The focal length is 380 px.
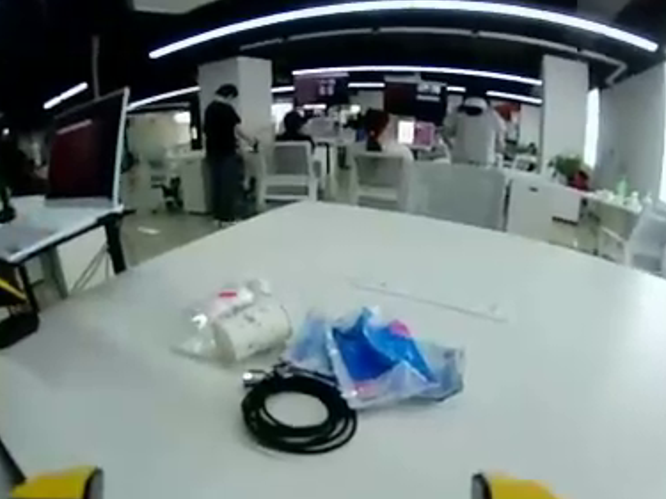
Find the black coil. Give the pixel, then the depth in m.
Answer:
[299, 411], 0.361 m

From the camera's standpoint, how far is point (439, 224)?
1.11 meters

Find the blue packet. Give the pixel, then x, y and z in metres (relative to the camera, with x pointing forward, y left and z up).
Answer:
(380, 359), at (0.388, -0.054, -0.117)

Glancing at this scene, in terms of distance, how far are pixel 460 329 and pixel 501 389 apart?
0.466ft

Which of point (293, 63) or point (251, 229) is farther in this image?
point (293, 63)

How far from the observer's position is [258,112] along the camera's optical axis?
591.3cm

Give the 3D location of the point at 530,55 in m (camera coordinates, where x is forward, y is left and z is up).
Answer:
(4.657, -3.128, 3.124)

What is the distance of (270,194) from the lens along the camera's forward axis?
3149 millimetres

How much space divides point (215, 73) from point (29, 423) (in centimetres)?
638.6

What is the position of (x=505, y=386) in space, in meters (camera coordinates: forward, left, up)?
(0.403, -0.218, -0.157)

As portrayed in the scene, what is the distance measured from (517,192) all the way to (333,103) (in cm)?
199.3

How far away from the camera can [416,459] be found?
302 mm

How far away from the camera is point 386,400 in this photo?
359mm

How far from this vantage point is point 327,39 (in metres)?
5.41

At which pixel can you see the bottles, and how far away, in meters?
(235,324), 0.423 meters

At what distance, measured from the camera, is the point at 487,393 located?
39.1cm

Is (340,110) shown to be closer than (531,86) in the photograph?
Yes

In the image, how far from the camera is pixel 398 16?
4.38 m

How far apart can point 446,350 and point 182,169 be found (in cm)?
454.2

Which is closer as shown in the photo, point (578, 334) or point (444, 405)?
point (444, 405)
